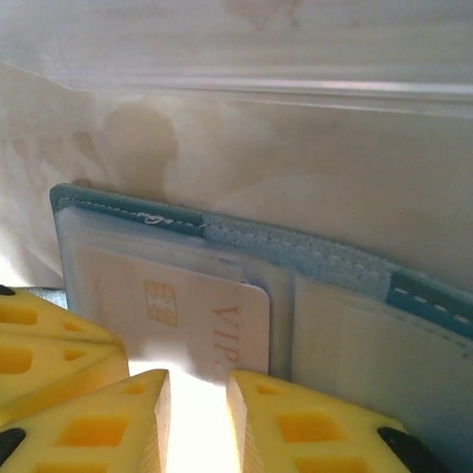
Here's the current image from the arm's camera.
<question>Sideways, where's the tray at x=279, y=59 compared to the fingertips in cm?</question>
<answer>Right by 1.3 cm</answer>
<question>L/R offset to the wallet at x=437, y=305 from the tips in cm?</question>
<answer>Right by 3.7 cm</answer>
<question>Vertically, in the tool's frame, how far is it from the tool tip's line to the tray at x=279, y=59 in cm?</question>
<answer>Up by 7.2 cm</answer>
